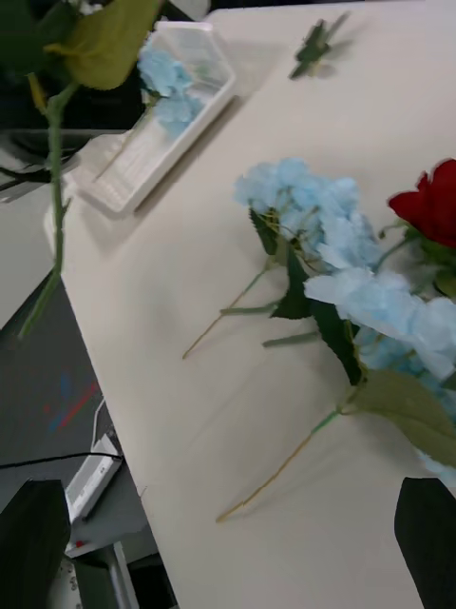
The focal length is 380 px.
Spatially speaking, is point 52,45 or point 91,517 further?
point 91,517

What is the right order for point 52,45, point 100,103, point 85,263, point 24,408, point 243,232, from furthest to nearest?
point 24,408 > point 85,263 > point 243,232 > point 100,103 > point 52,45

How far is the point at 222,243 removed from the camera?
0.543m

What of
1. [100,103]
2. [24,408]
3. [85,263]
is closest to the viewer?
[100,103]

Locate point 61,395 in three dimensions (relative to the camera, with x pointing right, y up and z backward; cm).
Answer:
(-88.0, -48.7, -202.3)

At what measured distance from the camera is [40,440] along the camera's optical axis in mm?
1963

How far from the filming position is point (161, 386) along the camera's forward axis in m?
0.490

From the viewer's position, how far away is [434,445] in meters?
0.255

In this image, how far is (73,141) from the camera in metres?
0.286

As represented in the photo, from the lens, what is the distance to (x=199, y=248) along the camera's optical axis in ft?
1.865

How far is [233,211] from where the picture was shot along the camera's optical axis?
560 mm

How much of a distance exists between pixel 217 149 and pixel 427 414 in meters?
0.563

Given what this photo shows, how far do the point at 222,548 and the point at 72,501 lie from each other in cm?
137.5

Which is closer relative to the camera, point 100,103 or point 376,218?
point 100,103

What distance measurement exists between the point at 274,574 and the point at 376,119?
51.5cm

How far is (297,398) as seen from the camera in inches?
14.70

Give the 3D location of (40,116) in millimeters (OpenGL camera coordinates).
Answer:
(-120, 124, -242)

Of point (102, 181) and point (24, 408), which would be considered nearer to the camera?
point (102, 181)

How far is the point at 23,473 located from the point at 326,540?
6.823 ft

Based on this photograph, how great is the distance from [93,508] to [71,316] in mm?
1195

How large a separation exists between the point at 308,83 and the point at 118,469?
1.463 m

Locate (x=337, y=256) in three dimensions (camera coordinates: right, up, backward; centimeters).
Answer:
(10.5, 4.5, -34.3)

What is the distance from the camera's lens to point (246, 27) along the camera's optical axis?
0.814 m
